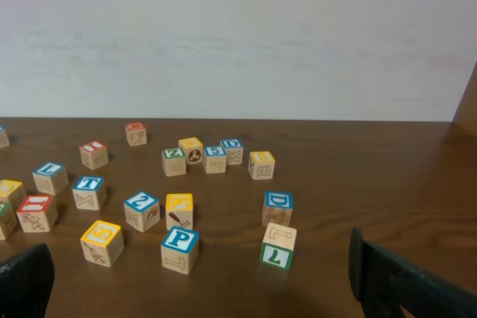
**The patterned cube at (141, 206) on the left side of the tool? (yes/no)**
Yes.

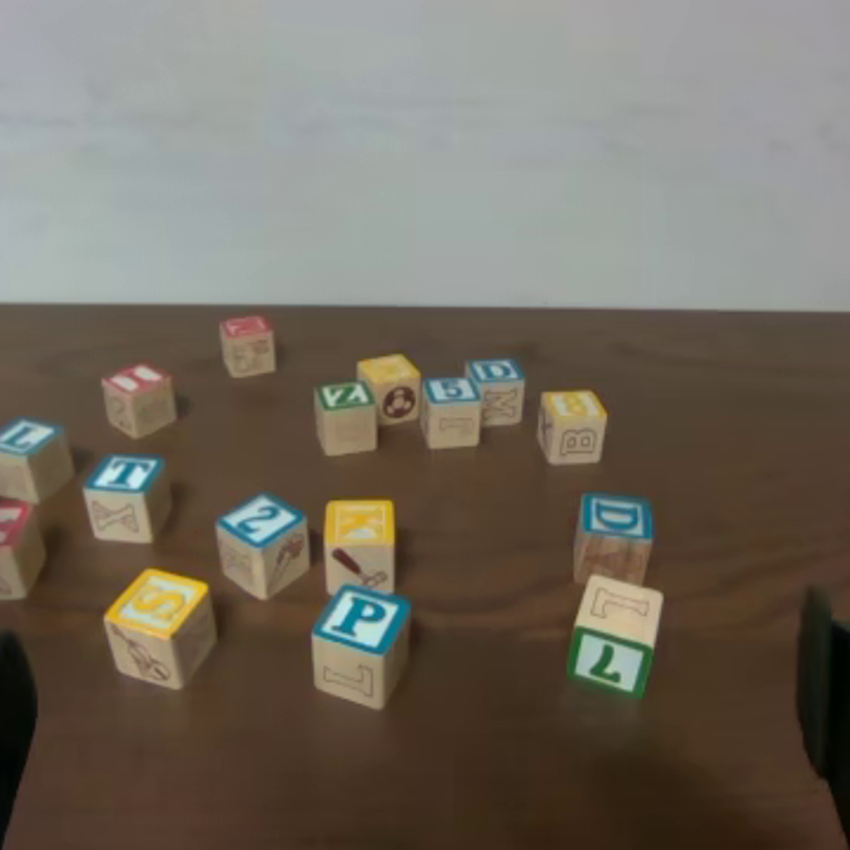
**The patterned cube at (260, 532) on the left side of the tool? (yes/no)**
Yes.

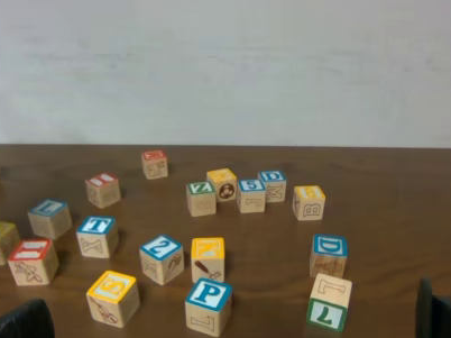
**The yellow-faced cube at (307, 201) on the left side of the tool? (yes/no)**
No.

